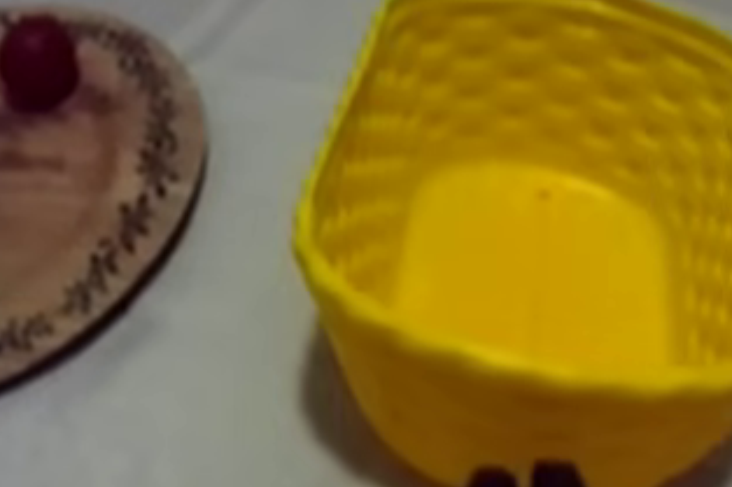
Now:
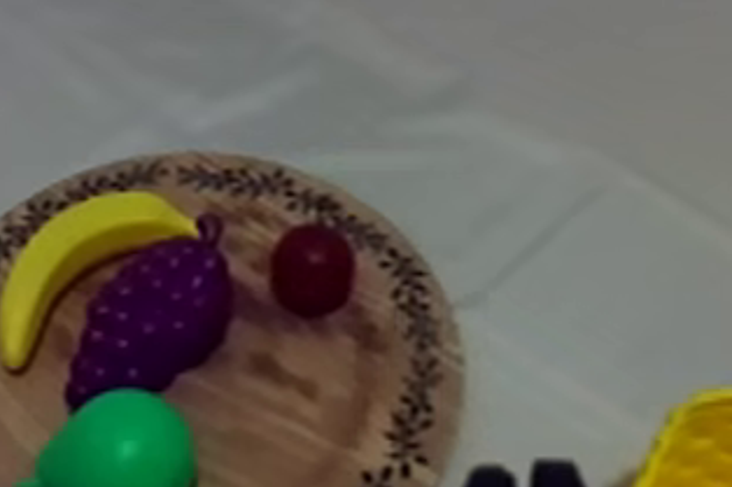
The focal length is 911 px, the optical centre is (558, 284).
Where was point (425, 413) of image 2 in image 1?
[169, 141]
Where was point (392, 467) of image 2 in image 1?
[147, 192]
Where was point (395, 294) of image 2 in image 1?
[121, 64]
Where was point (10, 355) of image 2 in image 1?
out of view
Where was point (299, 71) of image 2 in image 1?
out of view
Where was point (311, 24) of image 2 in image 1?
out of view
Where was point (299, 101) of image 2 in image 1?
out of view
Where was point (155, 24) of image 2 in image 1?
out of view
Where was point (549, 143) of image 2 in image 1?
out of view
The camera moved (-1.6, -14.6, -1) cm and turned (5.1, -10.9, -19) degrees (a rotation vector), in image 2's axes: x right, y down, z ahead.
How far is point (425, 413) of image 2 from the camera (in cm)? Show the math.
Match in image 1: (169, 141)
Lens distortion: too large to triangulate
Estimated depth ≈ 46.6 cm
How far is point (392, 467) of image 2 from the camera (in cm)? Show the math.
Match in image 1: (147, 192)
Lens distortion: too large to triangulate
Estimated depth ≈ 43.9 cm
